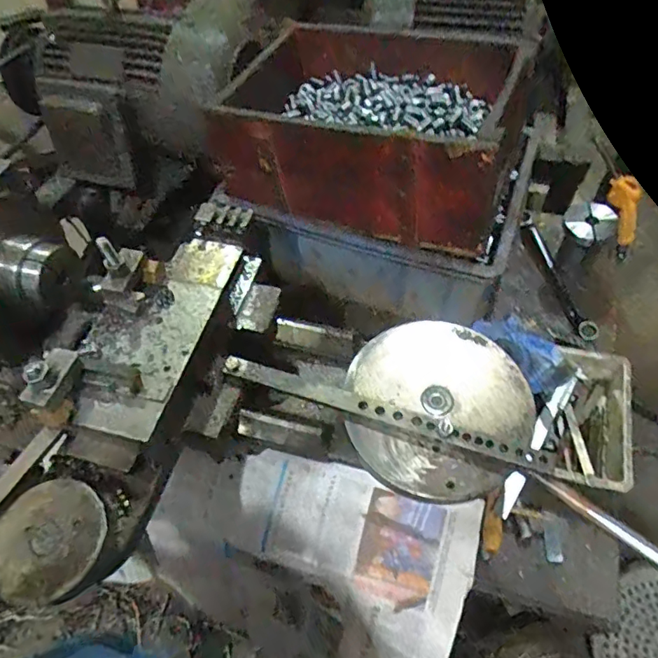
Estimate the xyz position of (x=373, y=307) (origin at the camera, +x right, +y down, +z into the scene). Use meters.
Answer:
(0.065, -0.031, 0.743)

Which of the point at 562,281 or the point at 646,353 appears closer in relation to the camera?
the point at 562,281

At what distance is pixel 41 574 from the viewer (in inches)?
16.24

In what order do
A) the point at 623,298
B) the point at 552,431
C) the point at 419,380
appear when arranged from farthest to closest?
the point at 623,298 > the point at 552,431 > the point at 419,380

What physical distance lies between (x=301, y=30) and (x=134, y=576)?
0.845m

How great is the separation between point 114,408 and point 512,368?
399mm

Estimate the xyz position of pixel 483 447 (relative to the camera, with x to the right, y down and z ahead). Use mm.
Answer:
(144, 111, 473)

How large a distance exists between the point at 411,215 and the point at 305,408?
10.09 inches

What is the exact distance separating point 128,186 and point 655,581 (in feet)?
4.419

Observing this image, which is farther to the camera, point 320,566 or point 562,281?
point 562,281

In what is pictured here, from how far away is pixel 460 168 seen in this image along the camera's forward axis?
549 mm

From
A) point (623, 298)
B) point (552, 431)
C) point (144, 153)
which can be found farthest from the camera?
point (623, 298)

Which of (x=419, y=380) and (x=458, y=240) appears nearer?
(x=419, y=380)

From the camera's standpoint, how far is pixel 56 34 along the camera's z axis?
69.4 centimetres

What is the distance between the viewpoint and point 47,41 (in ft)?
2.242

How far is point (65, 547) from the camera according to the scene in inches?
16.61

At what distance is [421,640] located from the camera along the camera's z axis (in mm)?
552

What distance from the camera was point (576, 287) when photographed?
782 mm

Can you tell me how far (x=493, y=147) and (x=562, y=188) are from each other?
1.794 ft

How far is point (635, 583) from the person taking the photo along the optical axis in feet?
3.749

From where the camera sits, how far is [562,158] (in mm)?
938

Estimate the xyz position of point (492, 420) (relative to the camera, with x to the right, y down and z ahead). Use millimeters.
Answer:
(161, 91, 502)

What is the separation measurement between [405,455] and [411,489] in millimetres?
31
